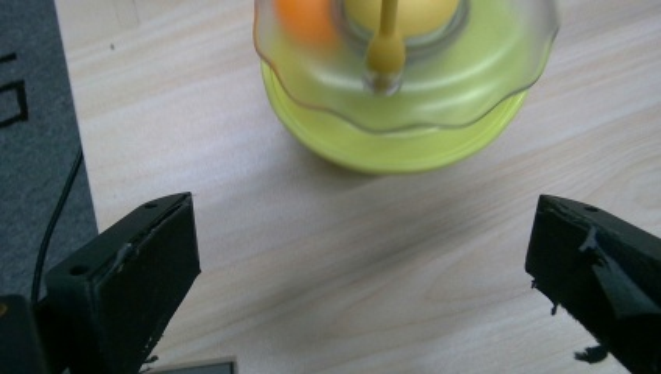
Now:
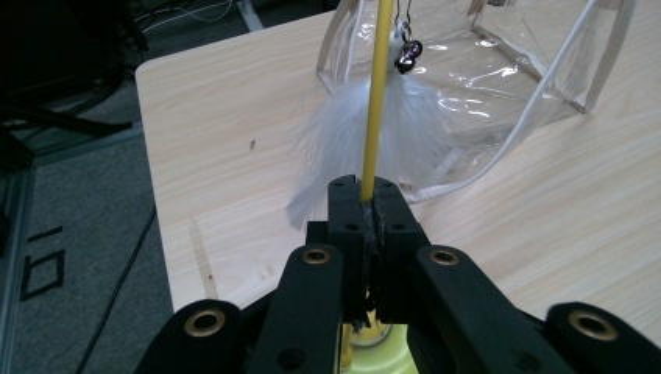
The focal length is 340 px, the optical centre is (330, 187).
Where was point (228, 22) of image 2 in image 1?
out of view
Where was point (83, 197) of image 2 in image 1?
[35, 19]
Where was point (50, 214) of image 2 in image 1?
out of view
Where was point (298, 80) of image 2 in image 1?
out of view
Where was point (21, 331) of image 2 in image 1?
out of view
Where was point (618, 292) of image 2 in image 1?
out of view
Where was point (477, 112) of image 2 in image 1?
out of view
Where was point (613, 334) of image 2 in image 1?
on the gripper
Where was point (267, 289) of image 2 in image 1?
[223, 13]
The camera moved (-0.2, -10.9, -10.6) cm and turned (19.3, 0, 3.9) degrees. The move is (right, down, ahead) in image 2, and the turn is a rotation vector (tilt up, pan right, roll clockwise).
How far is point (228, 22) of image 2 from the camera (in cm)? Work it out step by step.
In image 1: out of view, so can't triangulate
Estimated depth: about 173.9 cm
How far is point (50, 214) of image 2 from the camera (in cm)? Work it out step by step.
In image 1: out of view, so can't triangulate
Estimated depth: about 109.4 cm
